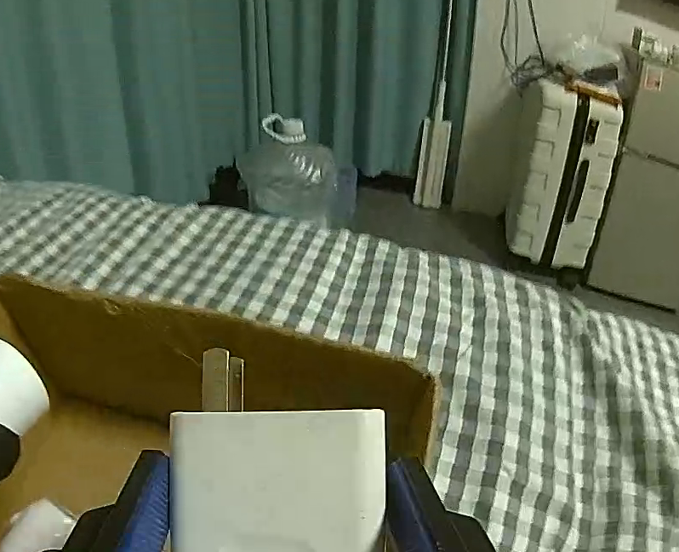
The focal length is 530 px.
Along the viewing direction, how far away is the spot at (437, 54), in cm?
That's 188 cm.
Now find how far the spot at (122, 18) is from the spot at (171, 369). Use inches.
approx 57 in
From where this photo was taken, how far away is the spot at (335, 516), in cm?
Around 10 cm.
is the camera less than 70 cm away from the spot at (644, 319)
No
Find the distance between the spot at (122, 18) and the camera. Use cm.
It's roughly 131 cm from the lens.
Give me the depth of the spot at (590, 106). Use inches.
I'd estimate 53 in.
